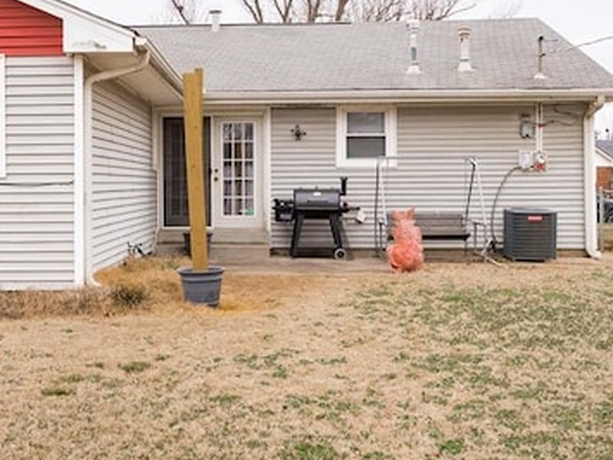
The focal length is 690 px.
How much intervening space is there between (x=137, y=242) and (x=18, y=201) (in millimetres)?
3071

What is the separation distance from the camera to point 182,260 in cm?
938

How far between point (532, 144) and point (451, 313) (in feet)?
17.8

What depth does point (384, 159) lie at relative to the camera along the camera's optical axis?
36.1ft

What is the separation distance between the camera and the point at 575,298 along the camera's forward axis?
7648mm

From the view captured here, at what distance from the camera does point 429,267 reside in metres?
9.98

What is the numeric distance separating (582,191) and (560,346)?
21.1ft

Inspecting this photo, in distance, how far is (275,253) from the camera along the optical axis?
1100cm

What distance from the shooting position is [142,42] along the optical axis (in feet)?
21.6

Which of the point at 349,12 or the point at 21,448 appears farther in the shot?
the point at 349,12

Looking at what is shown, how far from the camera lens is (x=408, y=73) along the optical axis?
1145 cm

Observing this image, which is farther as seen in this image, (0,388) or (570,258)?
(570,258)

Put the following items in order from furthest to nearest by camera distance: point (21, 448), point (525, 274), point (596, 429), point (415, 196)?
point (415, 196) > point (525, 274) > point (596, 429) > point (21, 448)

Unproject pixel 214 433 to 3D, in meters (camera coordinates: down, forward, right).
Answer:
(1.03, 3.55, -0.47)

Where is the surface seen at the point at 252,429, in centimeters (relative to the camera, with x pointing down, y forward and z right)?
(102, 362, -28)

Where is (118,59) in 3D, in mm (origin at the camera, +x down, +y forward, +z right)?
(-1825, 7103, -2018)

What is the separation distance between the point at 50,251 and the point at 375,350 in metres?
3.56

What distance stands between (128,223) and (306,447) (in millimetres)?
6398

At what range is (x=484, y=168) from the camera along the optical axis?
11189 millimetres

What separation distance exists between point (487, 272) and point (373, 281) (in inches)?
72.5

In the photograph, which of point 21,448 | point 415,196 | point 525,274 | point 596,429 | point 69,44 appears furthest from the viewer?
point 415,196

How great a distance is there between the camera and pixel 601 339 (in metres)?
5.84
